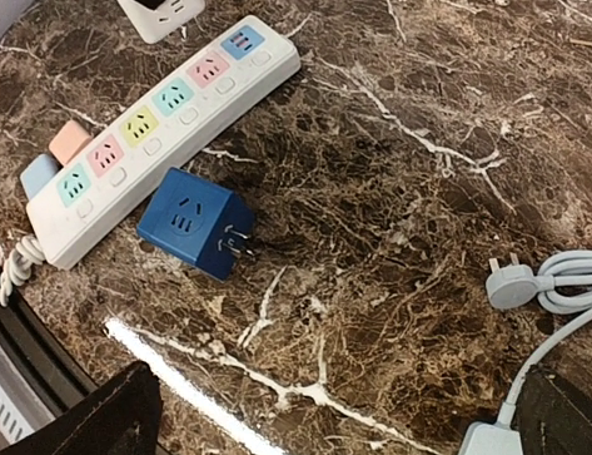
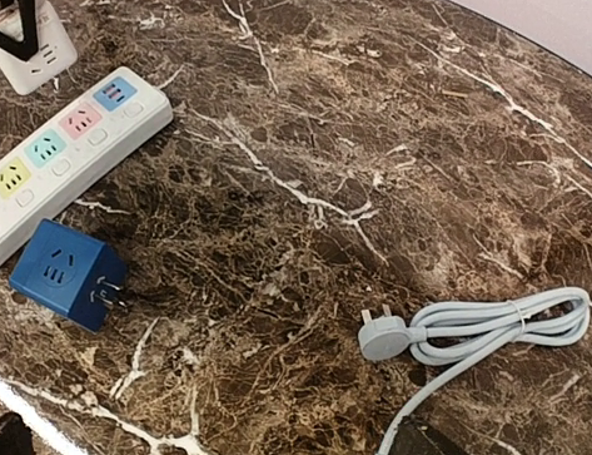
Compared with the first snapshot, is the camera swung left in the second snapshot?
no
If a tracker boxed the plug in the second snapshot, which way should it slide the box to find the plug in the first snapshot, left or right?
right
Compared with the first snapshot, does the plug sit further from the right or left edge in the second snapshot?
right
